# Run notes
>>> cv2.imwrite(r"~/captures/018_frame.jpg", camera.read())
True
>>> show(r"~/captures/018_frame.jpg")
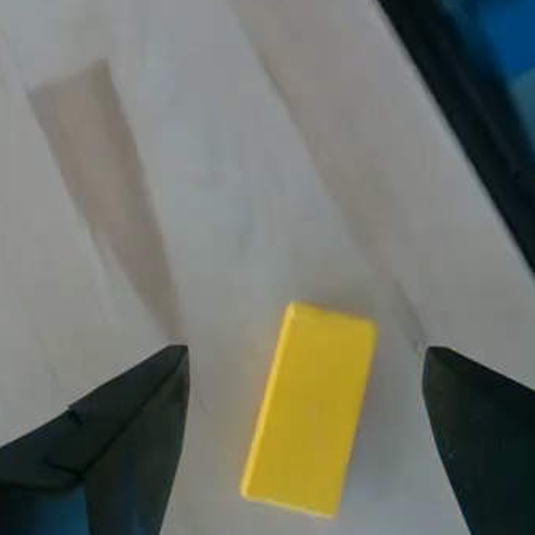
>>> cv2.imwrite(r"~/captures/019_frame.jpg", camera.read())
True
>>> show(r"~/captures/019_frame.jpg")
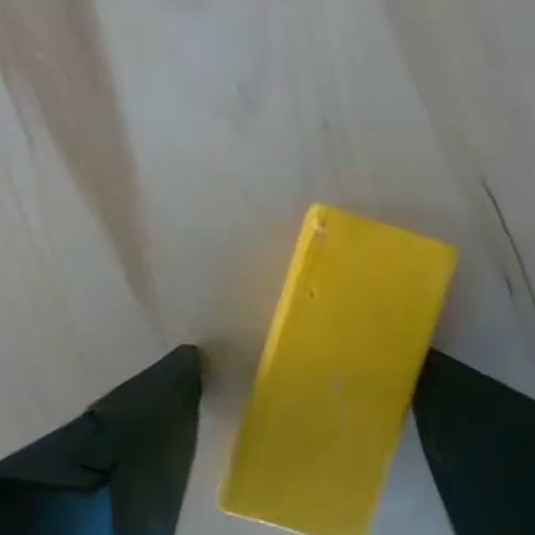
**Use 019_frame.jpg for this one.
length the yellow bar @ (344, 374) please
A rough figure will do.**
My estimate is 2 inches.

